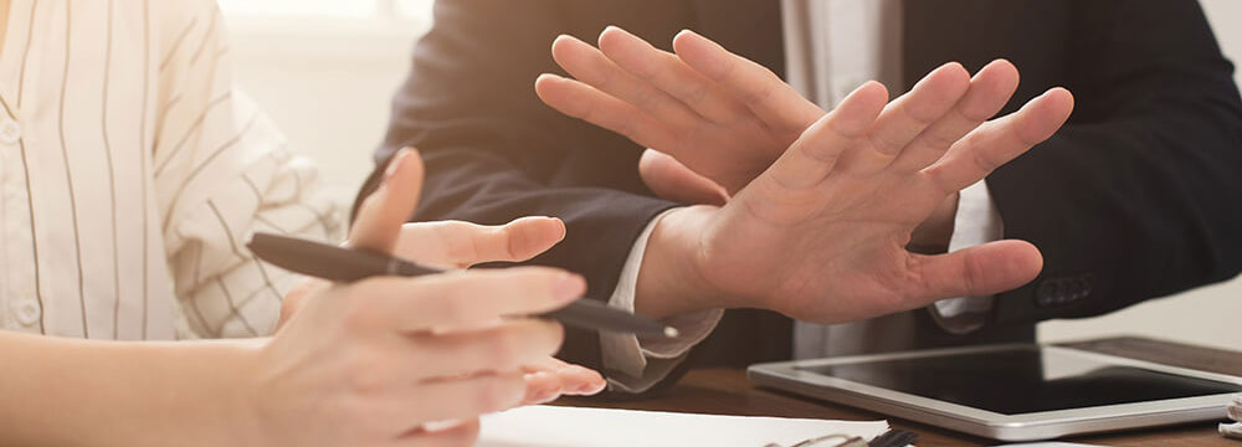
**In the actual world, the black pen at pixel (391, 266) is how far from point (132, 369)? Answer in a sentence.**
The distance of the black pen at pixel (391, 266) from point (132, 369) is about 10.9 centimeters.

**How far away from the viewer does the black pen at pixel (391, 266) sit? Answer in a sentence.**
The scene depth at the black pen at pixel (391, 266) is 49.0 centimeters.

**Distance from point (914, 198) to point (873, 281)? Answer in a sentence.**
The actual distance between point (873, 281) and point (914, 198) is close to 5.5 centimeters.

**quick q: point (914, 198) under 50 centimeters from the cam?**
No.

